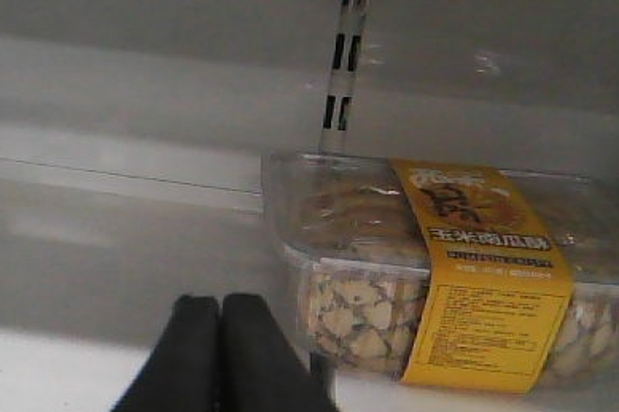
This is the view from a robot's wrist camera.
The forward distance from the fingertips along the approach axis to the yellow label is 0.251 m.
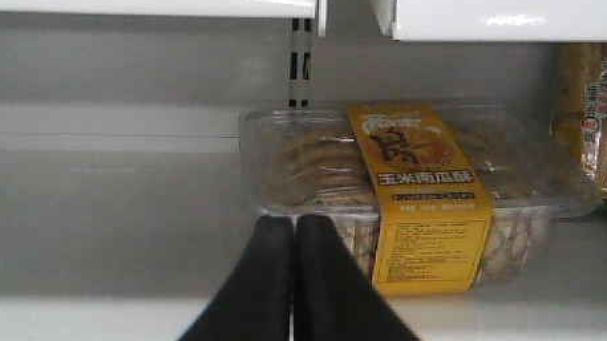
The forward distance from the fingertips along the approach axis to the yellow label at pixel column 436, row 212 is 0.260 m.
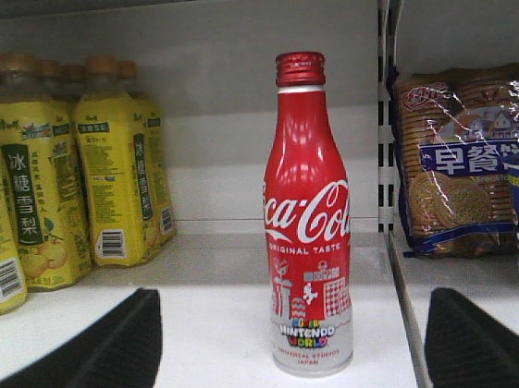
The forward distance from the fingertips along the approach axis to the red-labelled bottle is 0.136 m.
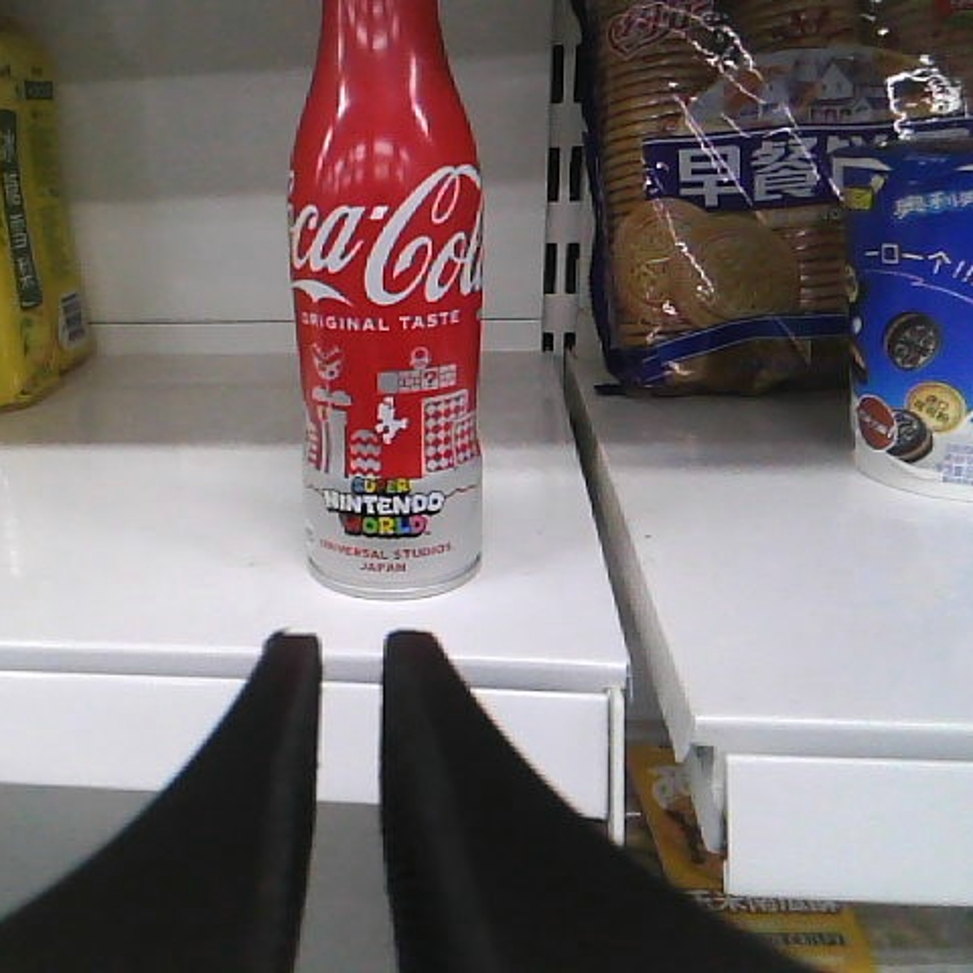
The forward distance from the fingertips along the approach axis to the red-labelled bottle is 0.148 m.
